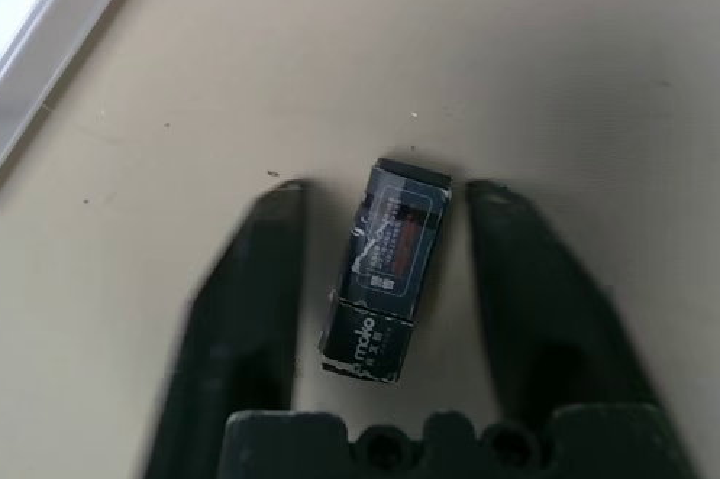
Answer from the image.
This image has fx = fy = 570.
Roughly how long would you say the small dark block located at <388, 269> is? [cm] roughly 4.2 cm
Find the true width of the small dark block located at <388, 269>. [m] roughly 0.015 m
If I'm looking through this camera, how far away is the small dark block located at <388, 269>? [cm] roughly 11.0 cm
